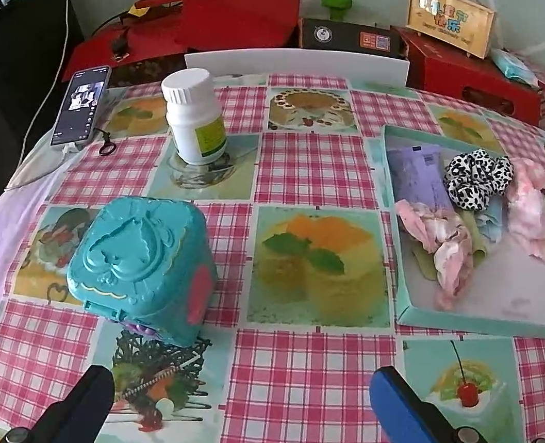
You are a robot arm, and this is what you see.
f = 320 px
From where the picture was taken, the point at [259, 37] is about 49 centimetres away.
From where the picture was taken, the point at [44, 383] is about 19 centimetres away.
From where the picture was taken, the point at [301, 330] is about 22 centimetres away.
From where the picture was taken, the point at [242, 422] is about 18 centimetres away.
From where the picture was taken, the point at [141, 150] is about 38 centimetres away.
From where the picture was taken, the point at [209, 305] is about 24 centimetres away.
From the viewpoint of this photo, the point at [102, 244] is 17 centimetres away.
